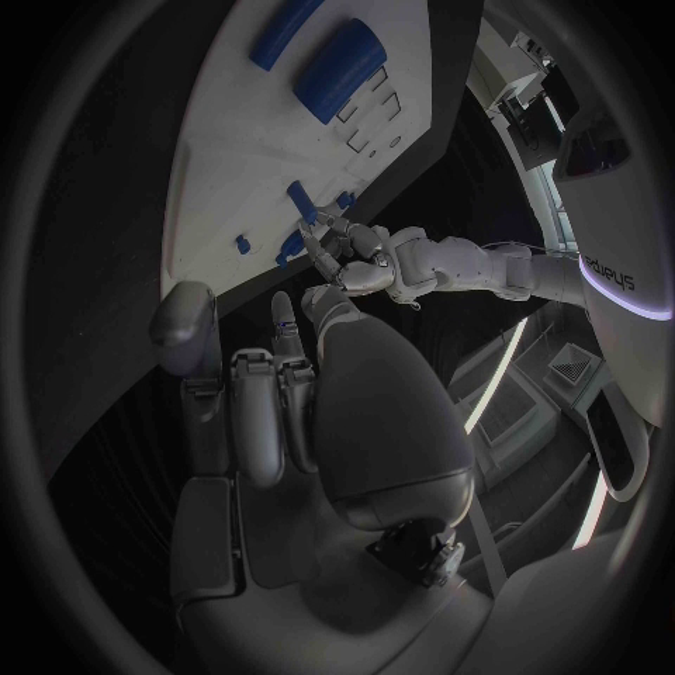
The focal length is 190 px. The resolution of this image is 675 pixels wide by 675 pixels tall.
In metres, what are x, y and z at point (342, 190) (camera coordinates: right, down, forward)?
(0.016, -0.200, 0.285)

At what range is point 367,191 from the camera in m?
0.394

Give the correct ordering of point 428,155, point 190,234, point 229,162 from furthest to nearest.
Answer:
point 428,155 → point 190,234 → point 229,162

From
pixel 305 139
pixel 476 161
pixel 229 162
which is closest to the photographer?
pixel 229 162

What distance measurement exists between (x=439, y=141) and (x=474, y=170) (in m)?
0.799

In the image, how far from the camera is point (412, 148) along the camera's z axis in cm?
31.8

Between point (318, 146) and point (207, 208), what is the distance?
0.124 m

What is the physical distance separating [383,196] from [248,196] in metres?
0.522

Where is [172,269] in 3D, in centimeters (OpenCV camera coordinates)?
(-13.7, -4.7, 12.3)

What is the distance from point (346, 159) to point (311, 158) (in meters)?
0.073

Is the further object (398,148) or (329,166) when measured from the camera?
(398,148)

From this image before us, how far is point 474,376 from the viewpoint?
2540 millimetres

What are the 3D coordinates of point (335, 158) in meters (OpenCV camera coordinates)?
(0.003, -0.180, 0.196)

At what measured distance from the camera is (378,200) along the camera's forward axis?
1.734ft

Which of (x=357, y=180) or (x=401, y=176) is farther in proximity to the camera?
(x=401, y=176)

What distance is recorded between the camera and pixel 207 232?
0.428 feet

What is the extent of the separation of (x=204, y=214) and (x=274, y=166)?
65 millimetres

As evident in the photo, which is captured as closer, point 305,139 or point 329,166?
point 305,139

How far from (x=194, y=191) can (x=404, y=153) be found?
0.416 meters

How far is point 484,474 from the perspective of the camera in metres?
1.733

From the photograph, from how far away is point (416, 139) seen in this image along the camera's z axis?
11.41 inches

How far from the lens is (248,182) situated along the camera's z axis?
12.2 cm

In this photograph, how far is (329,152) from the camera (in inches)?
7.08
